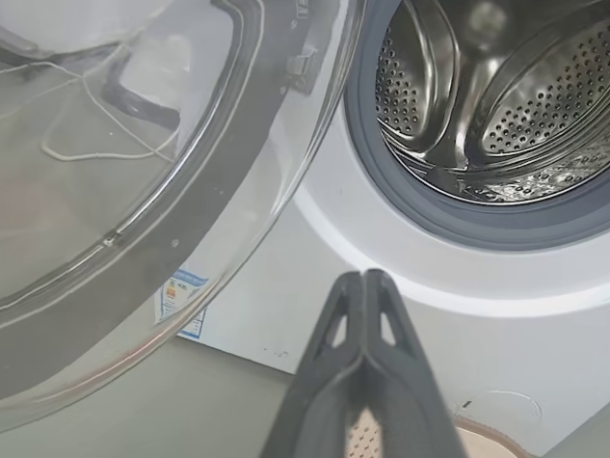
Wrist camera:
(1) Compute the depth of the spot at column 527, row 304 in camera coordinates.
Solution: Around 517 millimetres.
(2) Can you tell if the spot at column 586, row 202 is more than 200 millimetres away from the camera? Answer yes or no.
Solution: Yes.
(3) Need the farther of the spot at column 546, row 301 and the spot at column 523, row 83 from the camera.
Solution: The spot at column 523, row 83.
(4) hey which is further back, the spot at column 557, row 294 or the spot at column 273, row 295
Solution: The spot at column 273, row 295.
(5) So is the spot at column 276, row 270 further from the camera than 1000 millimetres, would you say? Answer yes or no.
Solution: No.
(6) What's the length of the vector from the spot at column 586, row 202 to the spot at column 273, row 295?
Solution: Around 368 millimetres.
